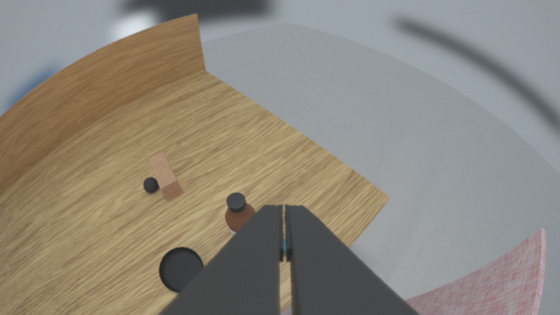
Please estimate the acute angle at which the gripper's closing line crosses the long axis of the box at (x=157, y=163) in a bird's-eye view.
about 51 deg
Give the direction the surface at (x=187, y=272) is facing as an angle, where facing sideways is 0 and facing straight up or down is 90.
about 90 deg
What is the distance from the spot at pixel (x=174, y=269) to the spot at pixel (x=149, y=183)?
about 23 centimeters
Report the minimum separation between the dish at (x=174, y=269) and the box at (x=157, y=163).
about 14 centimeters
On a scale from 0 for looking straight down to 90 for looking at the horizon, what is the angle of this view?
about 43 deg
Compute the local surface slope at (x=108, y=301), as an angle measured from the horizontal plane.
about 0 deg
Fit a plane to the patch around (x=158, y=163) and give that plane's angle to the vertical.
about 90 deg
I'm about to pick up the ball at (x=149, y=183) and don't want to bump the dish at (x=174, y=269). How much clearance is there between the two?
about 18 centimeters
